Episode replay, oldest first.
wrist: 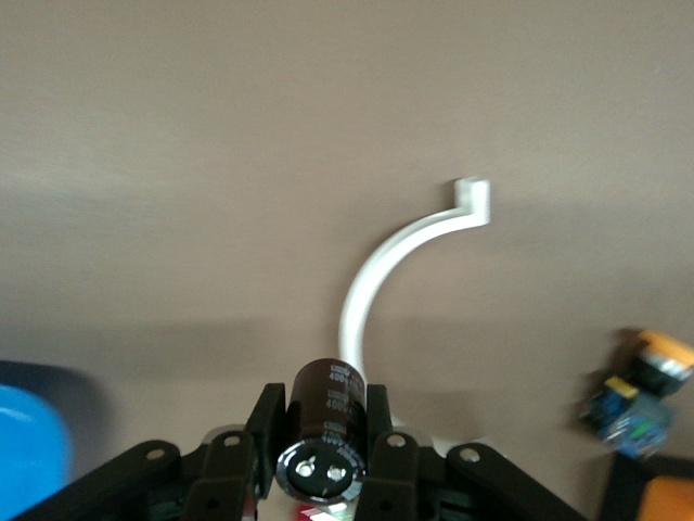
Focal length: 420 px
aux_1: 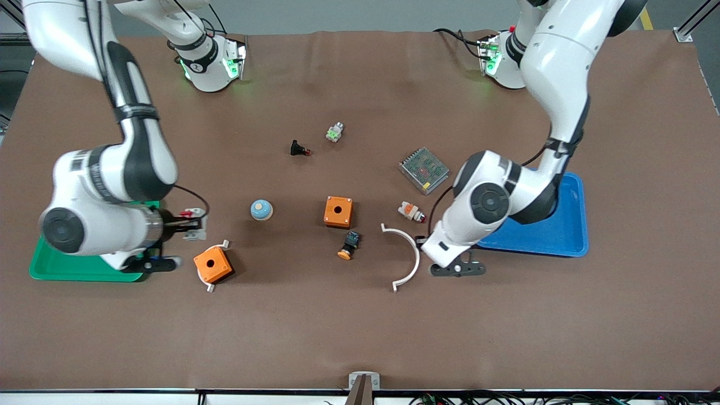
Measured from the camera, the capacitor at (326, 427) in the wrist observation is 12 centimetres away.
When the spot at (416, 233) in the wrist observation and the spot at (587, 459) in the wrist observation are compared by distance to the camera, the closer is the spot at (416, 233) in the wrist observation.
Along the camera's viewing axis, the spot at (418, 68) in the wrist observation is 25 centimetres out.
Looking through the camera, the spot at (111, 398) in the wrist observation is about 26 centimetres away.
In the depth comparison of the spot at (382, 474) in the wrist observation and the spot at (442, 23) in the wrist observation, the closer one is the spot at (382, 474) in the wrist observation.
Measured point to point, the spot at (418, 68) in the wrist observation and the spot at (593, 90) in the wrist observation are 11 centimetres apart.
